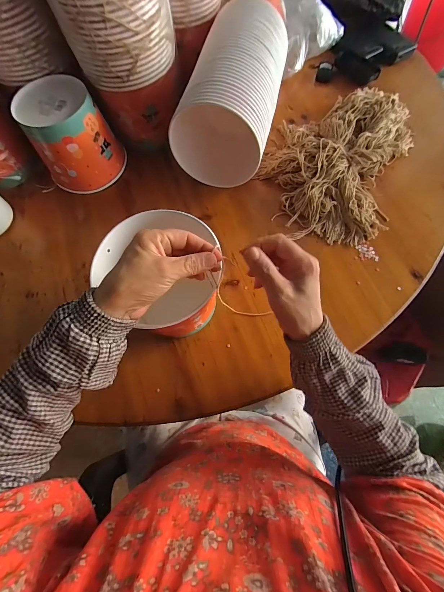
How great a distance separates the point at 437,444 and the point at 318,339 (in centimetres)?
113.1

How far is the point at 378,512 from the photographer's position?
263 millimetres

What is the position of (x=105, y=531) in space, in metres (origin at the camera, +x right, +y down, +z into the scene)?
(-0.112, 0.226, 0.254)

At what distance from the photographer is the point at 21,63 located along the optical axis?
17.53 inches

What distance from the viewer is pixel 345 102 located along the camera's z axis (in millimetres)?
564

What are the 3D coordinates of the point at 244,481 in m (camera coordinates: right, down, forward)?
(0.026, 0.212, 0.302)

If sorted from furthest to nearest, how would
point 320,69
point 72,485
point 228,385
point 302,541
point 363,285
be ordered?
point 320,69
point 363,285
point 228,385
point 72,485
point 302,541

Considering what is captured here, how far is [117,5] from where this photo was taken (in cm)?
35.8

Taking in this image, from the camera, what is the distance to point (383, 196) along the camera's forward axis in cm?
50.5

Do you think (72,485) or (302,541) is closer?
(302,541)

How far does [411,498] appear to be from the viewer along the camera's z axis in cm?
26.1

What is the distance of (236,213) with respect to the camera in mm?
513

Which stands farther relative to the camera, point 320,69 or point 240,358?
point 320,69

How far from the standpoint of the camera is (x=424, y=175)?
0.533m

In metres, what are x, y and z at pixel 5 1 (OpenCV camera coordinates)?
(-0.311, -0.424, 0.381)

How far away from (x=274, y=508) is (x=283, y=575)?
0.182ft

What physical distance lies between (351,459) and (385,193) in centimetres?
46.4

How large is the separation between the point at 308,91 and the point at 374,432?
0.729m

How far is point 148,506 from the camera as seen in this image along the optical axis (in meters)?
0.266

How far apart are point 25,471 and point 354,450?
13.89 inches

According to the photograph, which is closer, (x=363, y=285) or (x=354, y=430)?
(x=354, y=430)

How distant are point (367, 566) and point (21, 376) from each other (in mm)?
328

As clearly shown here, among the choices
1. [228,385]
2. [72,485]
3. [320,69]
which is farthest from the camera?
[320,69]
